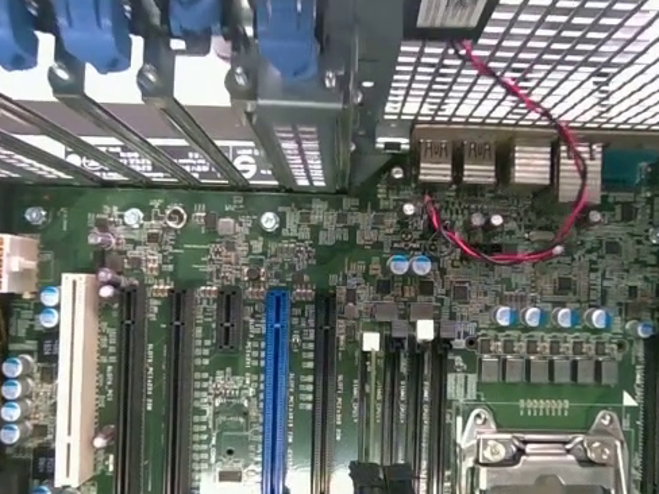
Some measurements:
<question>Roughly how far is the motherboard @ <332, 343> from pixel <552, 224> in the actual scene? No need to be exact.</question>
<answer>111 millimeters.</answer>
<question>Find the real distance, not the image one, between pixel <211, 68> and pixel <116, 70>. No need to be exact.</question>
<answer>21 millimeters.</answer>
<question>Guess how far the motherboard @ <332, 343> is from the lens. No need to be exact.</question>
<answer>226 millimeters.</answer>
<question>What distance is pixel <116, 70> from the camera at? No need to be exact.</question>
<answer>125 millimeters.</answer>
